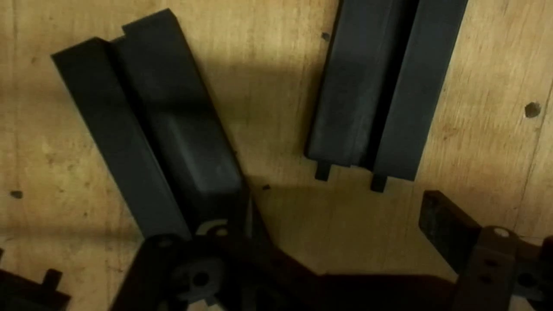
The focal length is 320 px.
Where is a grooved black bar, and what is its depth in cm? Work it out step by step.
Position in the image: (438, 18)
Edges: (397, 80), (439, 92)
Apparent size = √((439 - 397)² + (92 - 80)²) = 44 px
True size ≈ 2.4 cm
Distance from the camera = focal length × true size / apparent size = 320 × 2.4 / 44 = 17.5 cm
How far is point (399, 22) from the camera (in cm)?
16.7
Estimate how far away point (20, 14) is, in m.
0.166
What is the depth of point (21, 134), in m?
0.177
